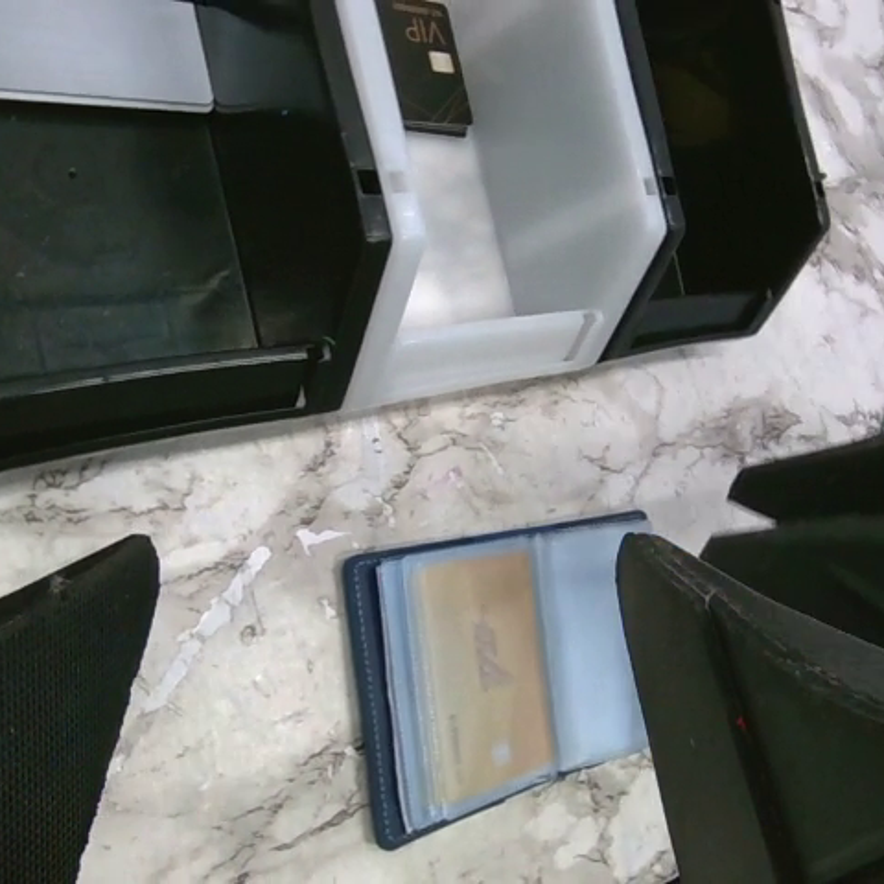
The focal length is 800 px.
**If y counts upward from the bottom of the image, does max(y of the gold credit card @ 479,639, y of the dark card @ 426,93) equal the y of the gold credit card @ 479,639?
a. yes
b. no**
b. no

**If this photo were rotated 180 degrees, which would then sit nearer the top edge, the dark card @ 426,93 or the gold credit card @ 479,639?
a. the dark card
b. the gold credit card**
b. the gold credit card

